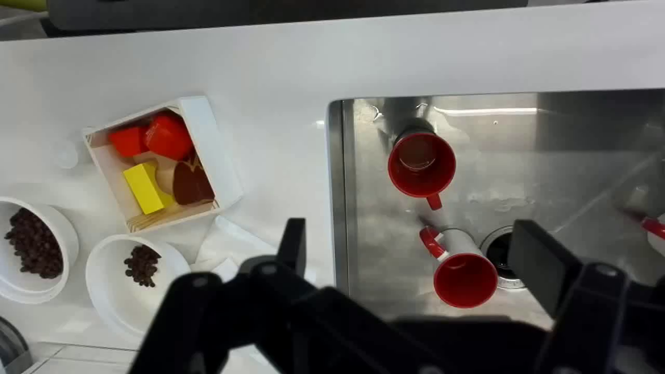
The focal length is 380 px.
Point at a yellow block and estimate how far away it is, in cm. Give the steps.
Location: (153, 199)
Edges: (137, 165), (160, 209)
Apparent size = sqrt((160 - 137)^2 + (209 - 165)^2) = 50 px
True size ≈ 5.9 cm
Depth = focal length * true size / apparent size = 380 * 5.9 / 50 = 44.8 cm
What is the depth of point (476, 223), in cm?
60.5
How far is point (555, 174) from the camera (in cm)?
57.2
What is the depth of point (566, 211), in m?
0.586
